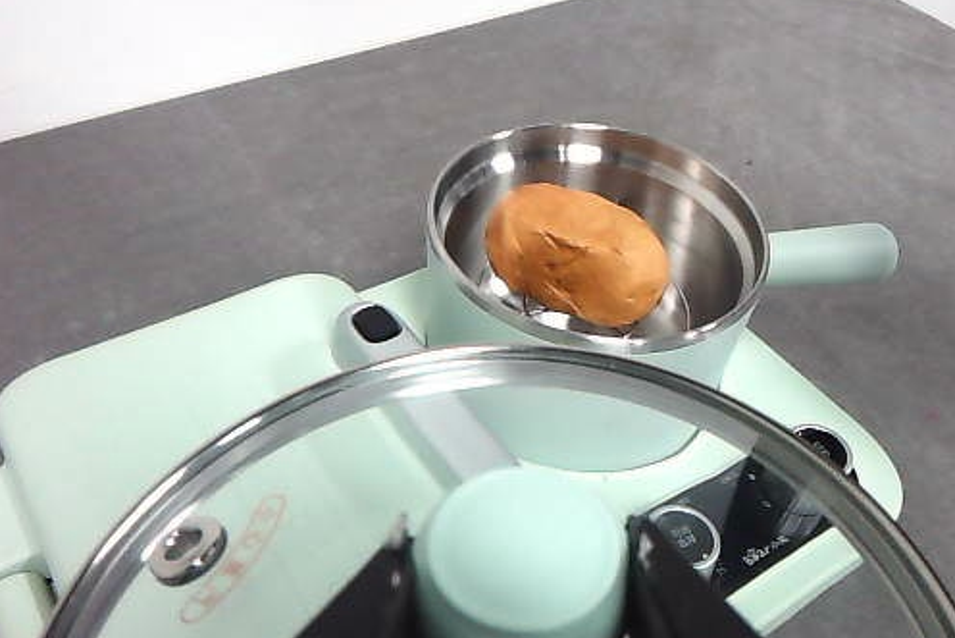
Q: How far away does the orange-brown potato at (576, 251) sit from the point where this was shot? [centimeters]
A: The orange-brown potato at (576, 251) is at a depth of 39.4 cm.
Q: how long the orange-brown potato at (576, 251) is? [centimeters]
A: Lengthwise, the orange-brown potato at (576, 251) comes in at around 9.0 cm.
